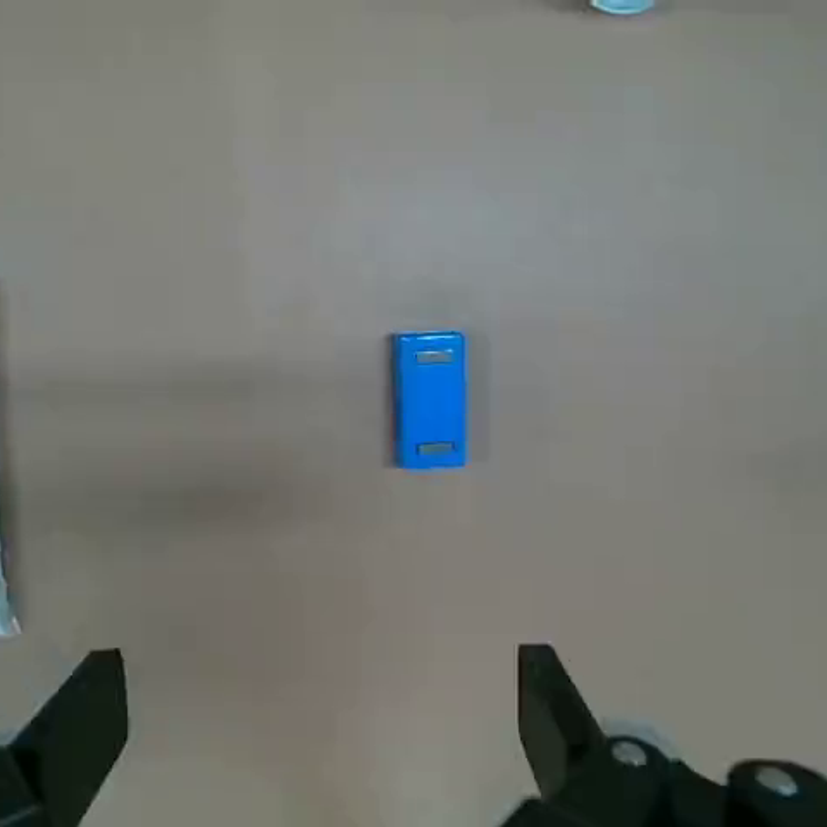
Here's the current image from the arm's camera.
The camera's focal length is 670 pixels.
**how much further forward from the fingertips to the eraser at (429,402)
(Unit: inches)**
14.6 in

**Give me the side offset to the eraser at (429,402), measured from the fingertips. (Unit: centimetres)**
Right 5.8 cm

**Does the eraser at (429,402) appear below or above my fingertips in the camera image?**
Above

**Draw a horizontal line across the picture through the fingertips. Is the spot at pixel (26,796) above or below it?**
Below

